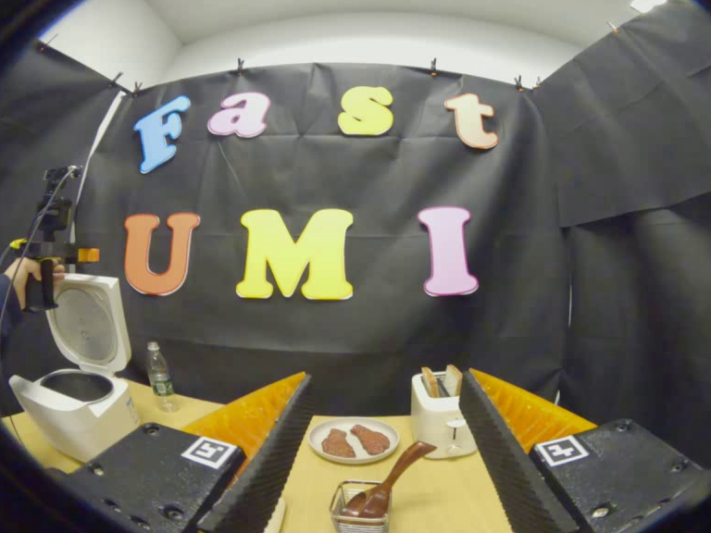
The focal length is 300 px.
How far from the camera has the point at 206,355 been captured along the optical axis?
2.643 ft

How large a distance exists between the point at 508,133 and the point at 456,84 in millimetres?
349

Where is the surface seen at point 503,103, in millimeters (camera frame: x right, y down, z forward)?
(590, -768, 925)

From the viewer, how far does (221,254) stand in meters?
0.858

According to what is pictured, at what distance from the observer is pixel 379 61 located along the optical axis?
982mm

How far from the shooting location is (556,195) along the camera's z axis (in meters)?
0.848

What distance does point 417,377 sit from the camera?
0.646 m

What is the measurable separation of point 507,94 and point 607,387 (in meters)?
1.313

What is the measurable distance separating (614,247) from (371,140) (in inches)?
34.37

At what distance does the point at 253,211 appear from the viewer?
2.905 ft

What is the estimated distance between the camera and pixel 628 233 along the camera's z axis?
55.0 cm

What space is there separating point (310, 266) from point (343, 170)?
36.2 centimetres

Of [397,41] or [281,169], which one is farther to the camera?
[397,41]

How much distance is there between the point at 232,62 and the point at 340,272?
3.816ft

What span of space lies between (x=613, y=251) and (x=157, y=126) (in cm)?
163.4

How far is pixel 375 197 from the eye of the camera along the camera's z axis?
899 millimetres

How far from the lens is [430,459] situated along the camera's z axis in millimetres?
478

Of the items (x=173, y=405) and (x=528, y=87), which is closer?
(x=173, y=405)

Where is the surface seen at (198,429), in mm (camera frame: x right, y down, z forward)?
(-61, 69, 83)

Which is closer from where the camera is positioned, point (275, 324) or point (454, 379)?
point (454, 379)

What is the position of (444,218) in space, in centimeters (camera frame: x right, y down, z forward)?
(27.2, -16.6, 86.2)
